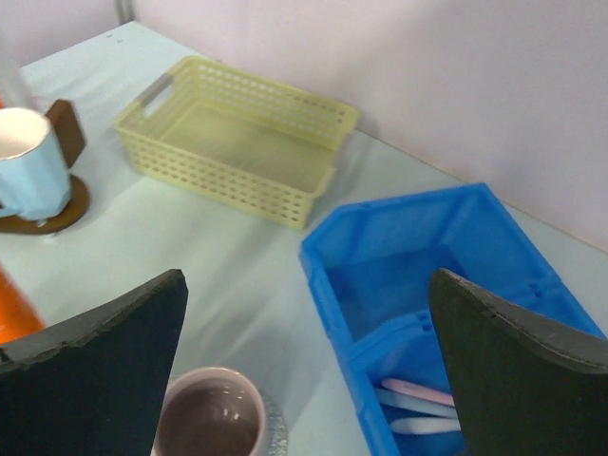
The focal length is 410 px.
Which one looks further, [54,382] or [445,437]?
[445,437]

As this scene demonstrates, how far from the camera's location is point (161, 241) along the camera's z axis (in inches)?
20.56

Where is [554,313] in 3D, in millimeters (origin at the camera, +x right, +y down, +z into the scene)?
(258, 88, 415)

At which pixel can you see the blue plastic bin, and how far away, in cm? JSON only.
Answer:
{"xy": [471, 218], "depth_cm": 52.2}

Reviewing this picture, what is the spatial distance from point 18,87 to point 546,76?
683mm

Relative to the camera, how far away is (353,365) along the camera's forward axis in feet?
1.286

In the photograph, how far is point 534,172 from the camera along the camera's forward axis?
0.624m

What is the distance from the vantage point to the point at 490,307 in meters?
0.103

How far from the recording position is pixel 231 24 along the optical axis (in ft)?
2.496

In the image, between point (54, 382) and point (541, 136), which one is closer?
point (54, 382)

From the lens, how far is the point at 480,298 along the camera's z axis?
0.109 metres

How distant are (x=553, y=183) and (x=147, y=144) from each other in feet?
1.949

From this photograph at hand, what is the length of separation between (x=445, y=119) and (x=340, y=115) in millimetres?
169

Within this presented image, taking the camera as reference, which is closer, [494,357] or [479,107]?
[494,357]

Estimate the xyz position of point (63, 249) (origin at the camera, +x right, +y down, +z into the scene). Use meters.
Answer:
(-0.295, 0.026, 0.499)

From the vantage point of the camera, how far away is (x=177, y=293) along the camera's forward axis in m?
0.138

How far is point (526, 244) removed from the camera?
447 millimetres

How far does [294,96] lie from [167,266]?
33.0cm
